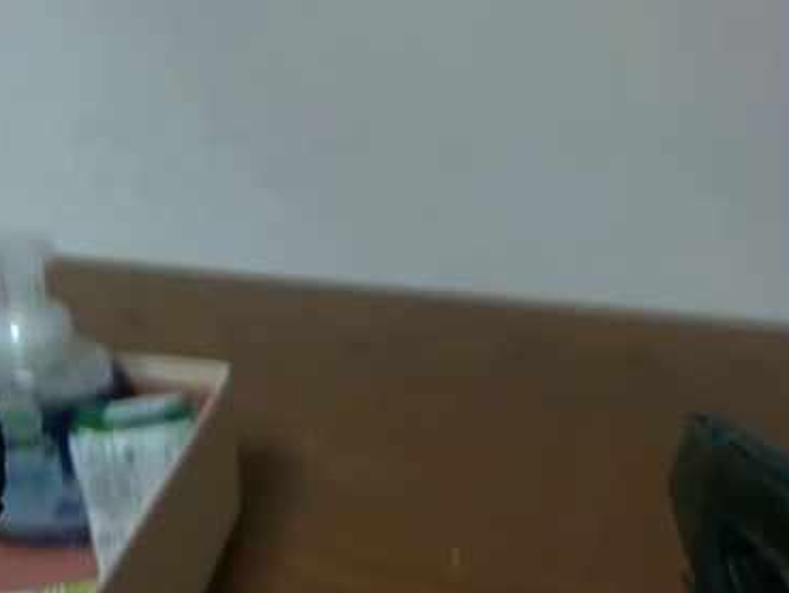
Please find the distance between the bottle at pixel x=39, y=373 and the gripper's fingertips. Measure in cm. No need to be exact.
Around 27 cm
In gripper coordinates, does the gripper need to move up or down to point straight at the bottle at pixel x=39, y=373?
Down
